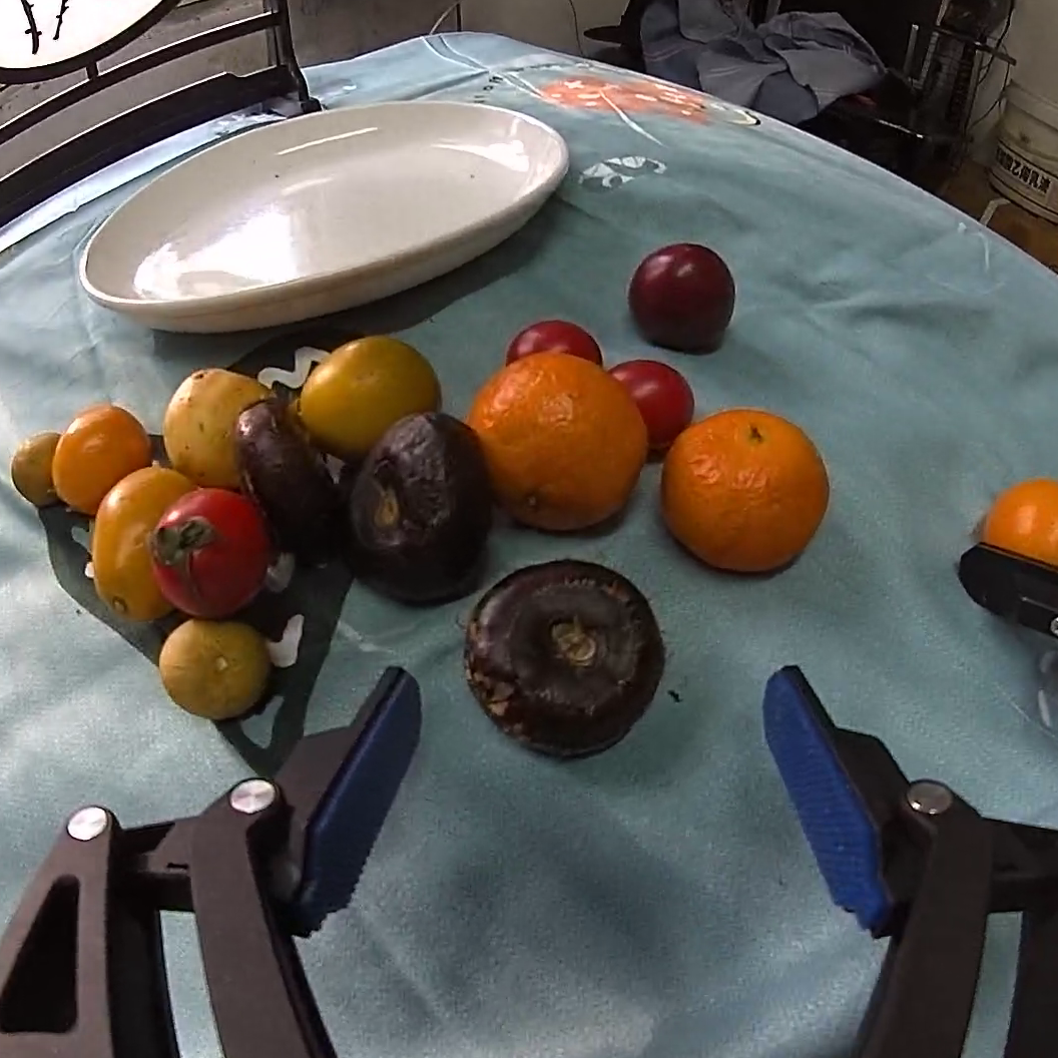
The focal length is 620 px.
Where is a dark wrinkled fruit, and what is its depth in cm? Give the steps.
Location: (561, 645)
Opposite edges: (476, 606), (650, 702)
Size in the image = √((650 − 476)² + (702 − 606)²) = 199 px
True size ≈ 4.3 cm
Depth = focal length × true size ÷ size in the image = 620 × 4.3 ÷ 199 = 13.4 cm
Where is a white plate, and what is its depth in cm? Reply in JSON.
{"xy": [333, 210], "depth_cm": 27.6}
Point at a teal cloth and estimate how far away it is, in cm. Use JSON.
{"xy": [605, 966], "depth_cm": 10.0}
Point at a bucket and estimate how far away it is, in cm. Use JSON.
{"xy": [1051, 152], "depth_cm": 80.1}
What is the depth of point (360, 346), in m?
0.163
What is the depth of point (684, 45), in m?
0.907
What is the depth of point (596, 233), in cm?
27.2
